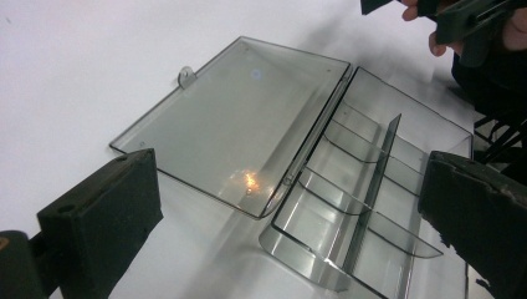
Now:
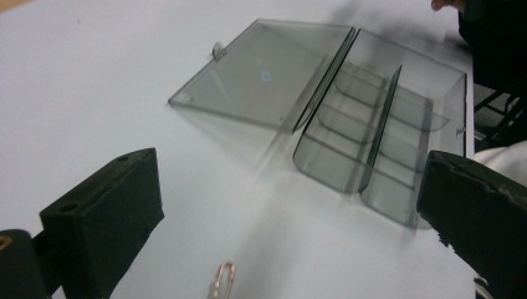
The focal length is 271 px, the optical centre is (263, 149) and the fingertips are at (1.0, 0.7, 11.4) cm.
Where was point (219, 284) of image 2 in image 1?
out of view
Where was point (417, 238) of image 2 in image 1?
out of view
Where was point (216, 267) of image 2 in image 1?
out of view
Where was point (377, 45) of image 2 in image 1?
[375, 88]
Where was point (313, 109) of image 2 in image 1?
[290, 185]
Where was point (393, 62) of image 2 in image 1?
[391, 108]
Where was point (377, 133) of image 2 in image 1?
[366, 201]
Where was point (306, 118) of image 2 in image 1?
[278, 201]
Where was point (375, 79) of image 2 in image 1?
[369, 123]
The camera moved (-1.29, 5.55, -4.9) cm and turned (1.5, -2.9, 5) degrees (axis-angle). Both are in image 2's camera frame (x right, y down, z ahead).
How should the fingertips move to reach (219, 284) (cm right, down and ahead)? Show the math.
In image 1: out of view, so can't triangulate
Depth by eye: about 17.3 cm
Right of the camera = (x - centre x) * depth / focal length = (219 - 263) * 17.3 / 271 = -2.8 cm
Down from the camera = (y - centre y) * depth / focal length = (284 - 149) * 17.3 / 271 = 8.6 cm
Offset = (right, down, depth) - fingertips = (-2.8, 8.6, 17.3) - (1.0, 0.7, 11.4) = (-3.8, 7.9, 5.9) cm
If I closed now, would that point be between the fingertips? no
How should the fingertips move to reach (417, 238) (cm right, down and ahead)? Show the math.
In image 1: out of view, so can't triangulate
Depth by eye: about 21.3 cm
Right of the camera = (x - centre x) * depth / focal length = (417 - 263) * 21.3 / 271 = 12.1 cm
Down from the camera = (y - centre y) * depth / focal length = (238 - 149) * 21.3 / 271 = 7.0 cm
Offset = (right, down, depth) - fingertips = (12.1, 7.0, 21.3) - (1.0, 0.7, 11.4) = (11.1, 6.3, 9.9) cm
If I closed now, would that point be between the fingertips? no
